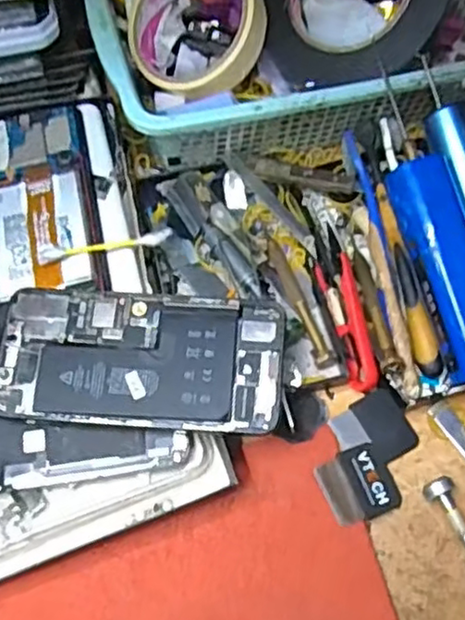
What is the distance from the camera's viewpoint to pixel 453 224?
0.397 meters

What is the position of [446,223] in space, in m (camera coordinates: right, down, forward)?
(0.124, -0.050, 0.395)

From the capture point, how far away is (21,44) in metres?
0.450

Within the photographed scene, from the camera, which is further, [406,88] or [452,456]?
[406,88]

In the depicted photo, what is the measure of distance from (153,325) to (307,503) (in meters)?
0.130

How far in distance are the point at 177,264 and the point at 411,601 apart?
243 millimetres

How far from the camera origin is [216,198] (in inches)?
17.98

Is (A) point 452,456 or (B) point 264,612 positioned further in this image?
(A) point 452,456

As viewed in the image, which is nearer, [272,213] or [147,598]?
[147,598]

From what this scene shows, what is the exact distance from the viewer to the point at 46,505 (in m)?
0.360

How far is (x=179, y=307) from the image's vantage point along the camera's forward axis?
38.6cm

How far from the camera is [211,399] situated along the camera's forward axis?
36.4 centimetres

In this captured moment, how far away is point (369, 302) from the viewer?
0.416 meters

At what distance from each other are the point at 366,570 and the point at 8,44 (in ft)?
1.261

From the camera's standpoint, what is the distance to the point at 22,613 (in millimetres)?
341

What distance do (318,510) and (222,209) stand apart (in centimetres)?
20.1

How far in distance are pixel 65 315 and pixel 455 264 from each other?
0.224m

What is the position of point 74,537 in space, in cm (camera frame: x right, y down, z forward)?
(-8.3, 12.0, 35.4)

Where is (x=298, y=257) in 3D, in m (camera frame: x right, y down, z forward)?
(0.042, -0.034, 0.443)

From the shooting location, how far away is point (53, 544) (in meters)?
0.351

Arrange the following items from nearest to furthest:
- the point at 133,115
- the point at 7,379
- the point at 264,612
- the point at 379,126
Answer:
the point at 264,612 → the point at 7,379 → the point at 133,115 → the point at 379,126

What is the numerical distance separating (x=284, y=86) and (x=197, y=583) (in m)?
0.315

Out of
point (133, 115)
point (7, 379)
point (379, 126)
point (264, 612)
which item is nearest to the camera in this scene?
point (264, 612)
